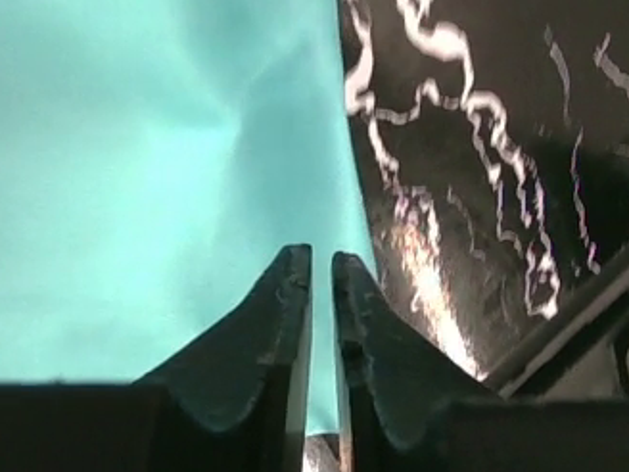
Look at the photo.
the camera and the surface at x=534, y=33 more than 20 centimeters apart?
Yes
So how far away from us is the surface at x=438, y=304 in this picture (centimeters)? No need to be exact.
35 centimeters
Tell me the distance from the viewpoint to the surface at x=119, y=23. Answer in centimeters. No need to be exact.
21 centimeters
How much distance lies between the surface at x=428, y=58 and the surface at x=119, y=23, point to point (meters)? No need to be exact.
0.13 meters
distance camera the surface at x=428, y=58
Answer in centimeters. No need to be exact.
30 centimeters
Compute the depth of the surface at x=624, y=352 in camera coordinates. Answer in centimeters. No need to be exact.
44 centimeters
